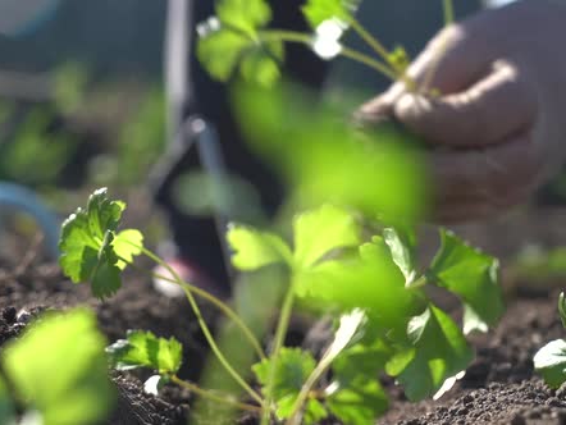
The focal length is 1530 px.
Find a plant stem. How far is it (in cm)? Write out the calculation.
Location: (204, 325)
Edge pixels: (144, 247), (260, 403)
Apparent size = sqrt((260 - 144)**2 + (403 - 247)**2) = 194 px
Real size ~ 7.0 cm
Depth = focal length * real size / apparent size = 1530 * 7.0 / 194 = 55.2 cm
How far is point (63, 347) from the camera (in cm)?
40.6
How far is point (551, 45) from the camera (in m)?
0.738
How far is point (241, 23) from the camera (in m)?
0.632
